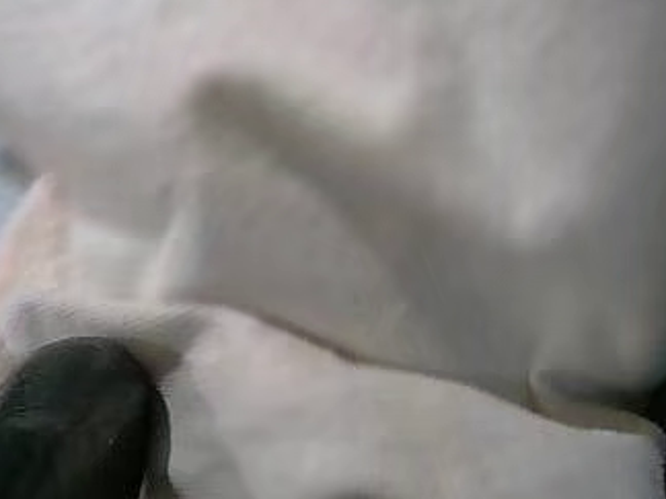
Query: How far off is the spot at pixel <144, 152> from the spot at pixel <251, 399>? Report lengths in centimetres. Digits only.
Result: 3
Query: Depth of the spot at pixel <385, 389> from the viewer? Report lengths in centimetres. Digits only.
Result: 8
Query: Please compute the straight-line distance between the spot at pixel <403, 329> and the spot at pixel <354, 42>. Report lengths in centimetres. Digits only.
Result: 3
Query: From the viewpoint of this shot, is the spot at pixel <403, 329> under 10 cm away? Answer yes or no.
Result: yes
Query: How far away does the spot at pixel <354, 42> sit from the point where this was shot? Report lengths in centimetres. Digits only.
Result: 8
